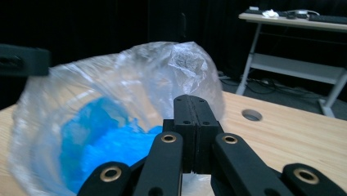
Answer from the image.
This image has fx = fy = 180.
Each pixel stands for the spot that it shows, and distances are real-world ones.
The point at (318, 139) and the point at (214, 41): distance? Answer: 1.82 meters
Compare the depth of the point at (318, 139) and the point at (214, 41); which is closer to the camera? Answer: the point at (318, 139)
Range to the point at (259, 56)? Answer: 1.70 meters
